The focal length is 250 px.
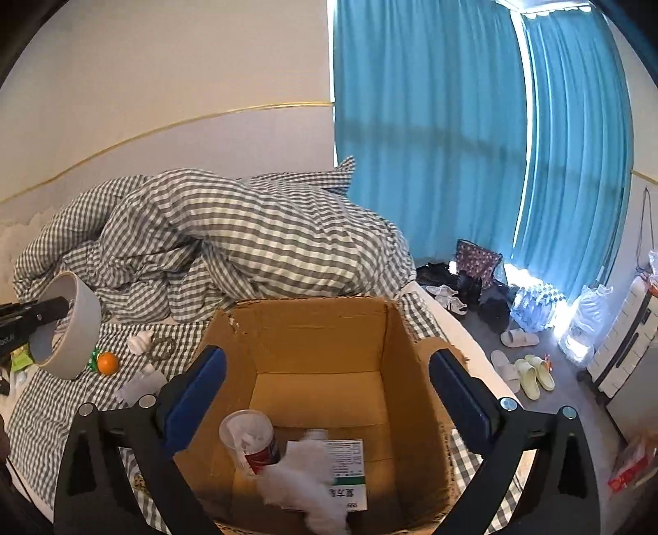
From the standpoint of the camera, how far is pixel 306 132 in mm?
1168

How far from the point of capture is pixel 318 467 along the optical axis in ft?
0.62

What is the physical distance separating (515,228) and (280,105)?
1.99 meters

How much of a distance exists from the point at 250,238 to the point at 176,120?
1.25 metres

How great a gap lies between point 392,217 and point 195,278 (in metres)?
1.30

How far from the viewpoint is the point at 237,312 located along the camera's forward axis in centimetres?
34.5

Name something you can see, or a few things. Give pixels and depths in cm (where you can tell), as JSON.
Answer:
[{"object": "open brown cardboard box", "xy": [312, 324], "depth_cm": 35.7}, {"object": "big beige tape roll", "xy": [72, 326]}, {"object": "crumpled white lacy cloth", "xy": [306, 482], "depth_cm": 17.4}, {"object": "rumpled checked duvet", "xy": [230, 238], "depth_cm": 34.8}, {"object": "grey-white checked bedsheet", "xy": [37, 407]}, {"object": "red band", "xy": [260, 458]}]

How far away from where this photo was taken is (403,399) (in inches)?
10.60

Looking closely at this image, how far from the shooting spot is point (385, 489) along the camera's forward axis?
228mm

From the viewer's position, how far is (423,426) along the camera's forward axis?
199mm

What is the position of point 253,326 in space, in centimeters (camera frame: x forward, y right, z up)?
(35.8, -11.2, -7.4)

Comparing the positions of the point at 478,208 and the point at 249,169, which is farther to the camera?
the point at 478,208

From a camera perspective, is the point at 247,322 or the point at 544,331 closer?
the point at 247,322

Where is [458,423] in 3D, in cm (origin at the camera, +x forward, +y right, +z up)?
(7.7, 5.0, -5.7)

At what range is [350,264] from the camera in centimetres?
36.4

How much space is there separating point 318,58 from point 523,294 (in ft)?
5.91

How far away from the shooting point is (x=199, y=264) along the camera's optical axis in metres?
0.52
